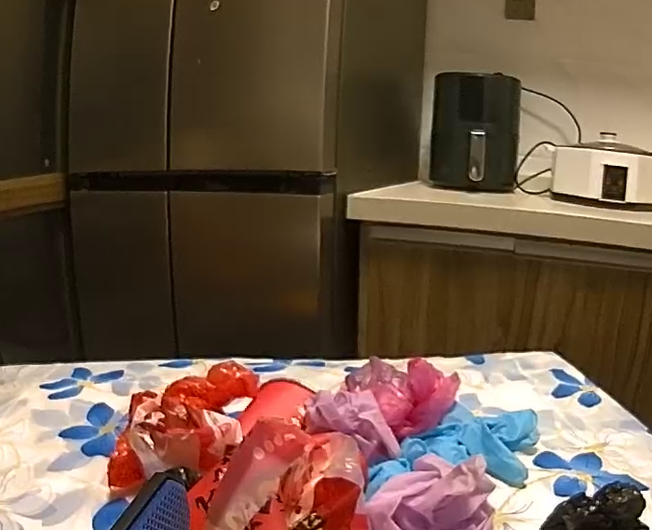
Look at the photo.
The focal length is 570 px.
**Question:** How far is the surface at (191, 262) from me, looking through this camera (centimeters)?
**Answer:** 119.0 centimeters.

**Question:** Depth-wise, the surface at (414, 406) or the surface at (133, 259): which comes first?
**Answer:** The surface at (414, 406).

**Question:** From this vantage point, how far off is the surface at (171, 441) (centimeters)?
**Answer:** 34.4 centimeters.

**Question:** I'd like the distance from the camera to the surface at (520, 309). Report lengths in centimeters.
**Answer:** 106.7 centimeters.

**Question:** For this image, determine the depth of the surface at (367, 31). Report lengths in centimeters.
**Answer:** 114.6 centimeters.

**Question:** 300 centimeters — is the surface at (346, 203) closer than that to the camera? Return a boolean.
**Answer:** True

